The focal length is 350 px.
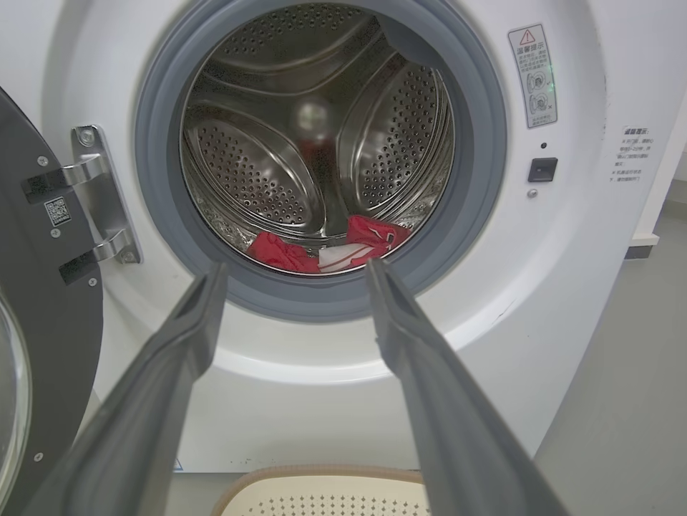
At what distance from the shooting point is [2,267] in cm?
22.7

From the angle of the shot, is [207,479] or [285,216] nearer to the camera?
[207,479]

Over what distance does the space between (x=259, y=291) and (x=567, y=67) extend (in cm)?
35.6

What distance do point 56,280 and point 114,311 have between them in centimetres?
11.0

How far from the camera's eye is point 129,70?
0.898 ft

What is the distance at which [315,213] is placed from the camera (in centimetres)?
78.0

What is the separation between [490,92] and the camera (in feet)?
1.017

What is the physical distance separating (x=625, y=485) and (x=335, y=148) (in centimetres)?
73.1

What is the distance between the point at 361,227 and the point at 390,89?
0.296 metres

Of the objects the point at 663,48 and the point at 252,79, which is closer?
the point at 663,48

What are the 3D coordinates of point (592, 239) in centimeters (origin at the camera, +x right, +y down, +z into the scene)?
(24.1, -1.8, 36.7)

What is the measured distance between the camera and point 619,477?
575 millimetres

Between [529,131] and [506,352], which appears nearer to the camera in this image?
[529,131]

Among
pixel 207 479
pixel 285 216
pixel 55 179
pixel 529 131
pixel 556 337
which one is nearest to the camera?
pixel 55 179

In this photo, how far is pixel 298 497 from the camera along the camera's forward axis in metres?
0.450

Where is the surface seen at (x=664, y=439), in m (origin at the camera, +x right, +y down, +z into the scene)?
(0.535, 0.303, 0.628)

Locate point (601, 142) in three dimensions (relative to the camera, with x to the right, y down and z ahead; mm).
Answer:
(221, -99, 320)

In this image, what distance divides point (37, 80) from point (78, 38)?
0.160 ft

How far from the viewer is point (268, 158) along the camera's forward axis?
70.8 centimetres

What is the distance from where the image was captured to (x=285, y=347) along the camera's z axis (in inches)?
17.34

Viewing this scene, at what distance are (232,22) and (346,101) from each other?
1.405 feet

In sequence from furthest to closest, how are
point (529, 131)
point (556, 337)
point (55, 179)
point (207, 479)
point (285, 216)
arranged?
point (285, 216) > point (207, 479) > point (556, 337) > point (529, 131) > point (55, 179)

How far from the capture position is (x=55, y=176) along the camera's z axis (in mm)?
259
